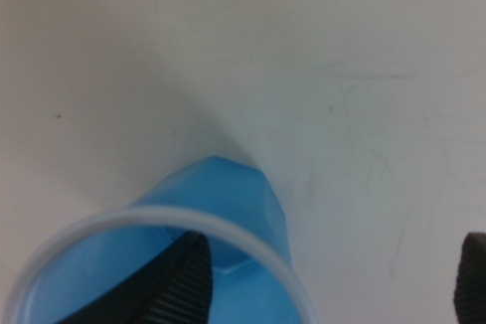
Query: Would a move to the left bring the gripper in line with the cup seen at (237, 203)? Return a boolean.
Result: true
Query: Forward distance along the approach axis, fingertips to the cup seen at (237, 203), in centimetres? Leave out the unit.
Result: 3.7
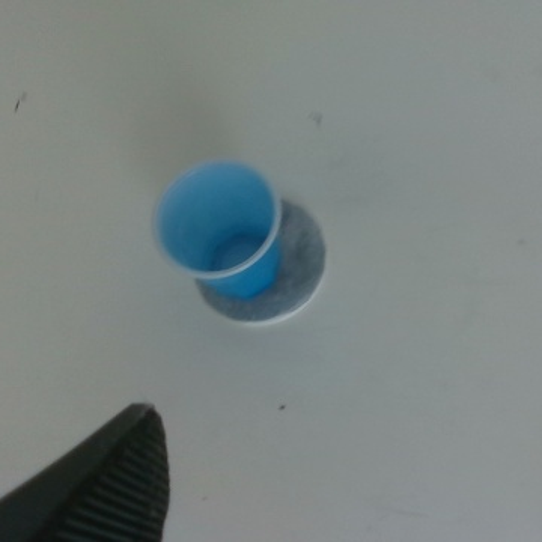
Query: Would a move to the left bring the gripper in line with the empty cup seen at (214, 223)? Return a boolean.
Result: true
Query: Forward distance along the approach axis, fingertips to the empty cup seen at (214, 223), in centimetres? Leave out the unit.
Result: 31.1
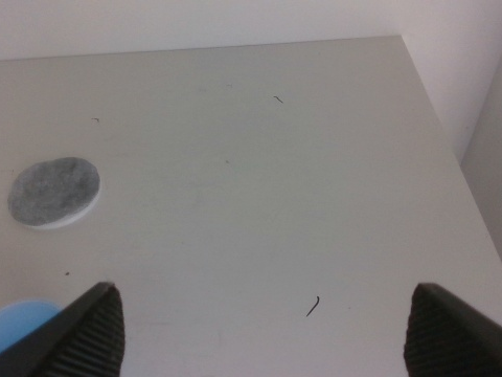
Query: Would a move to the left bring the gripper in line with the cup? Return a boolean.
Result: true
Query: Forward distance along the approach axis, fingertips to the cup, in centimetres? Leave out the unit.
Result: 14.5
